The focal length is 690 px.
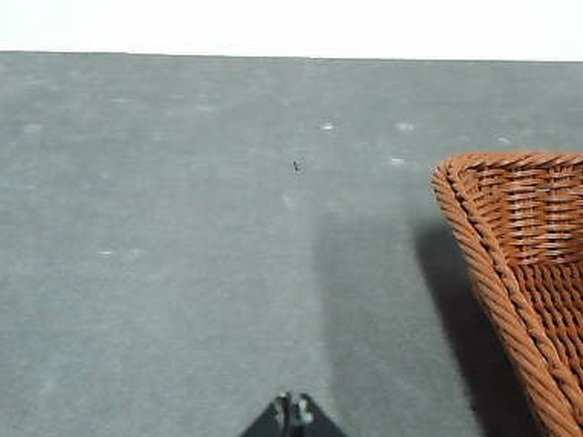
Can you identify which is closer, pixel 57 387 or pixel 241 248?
pixel 57 387

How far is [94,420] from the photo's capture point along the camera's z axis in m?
0.286

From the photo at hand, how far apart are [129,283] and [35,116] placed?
0.895 feet

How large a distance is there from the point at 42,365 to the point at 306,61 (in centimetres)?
50.6

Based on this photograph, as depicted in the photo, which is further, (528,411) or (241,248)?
(241,248)

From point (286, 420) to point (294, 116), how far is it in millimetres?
504

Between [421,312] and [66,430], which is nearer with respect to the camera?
[66,430]

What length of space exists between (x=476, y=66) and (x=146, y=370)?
0.552 meters

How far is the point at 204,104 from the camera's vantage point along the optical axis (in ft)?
2.051

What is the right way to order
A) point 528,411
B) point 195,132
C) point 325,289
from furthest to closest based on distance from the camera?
1. point 195,132
2. point 325,289
3. point 528,411

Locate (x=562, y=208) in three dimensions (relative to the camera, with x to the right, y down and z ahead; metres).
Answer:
(0.149, -0.005, 0.385)

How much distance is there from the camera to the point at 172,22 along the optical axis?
0.741m

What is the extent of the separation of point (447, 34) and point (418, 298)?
18.26 inches

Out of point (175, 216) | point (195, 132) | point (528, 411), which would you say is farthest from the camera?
point (195, 132)

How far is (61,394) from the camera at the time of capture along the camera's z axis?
300 mm

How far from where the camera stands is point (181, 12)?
73.7 cm

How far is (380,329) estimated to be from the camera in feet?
1.136

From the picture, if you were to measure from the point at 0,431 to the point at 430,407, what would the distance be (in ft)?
0.595

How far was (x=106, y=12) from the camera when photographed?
734mm

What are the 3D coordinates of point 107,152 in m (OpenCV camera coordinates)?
(-0.137, -0.049, 0.527)

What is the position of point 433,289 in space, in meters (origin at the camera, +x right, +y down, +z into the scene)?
(0.078, 0.039, 0.379)

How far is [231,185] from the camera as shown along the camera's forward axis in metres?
0.484

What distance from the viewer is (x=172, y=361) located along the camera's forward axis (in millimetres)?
321
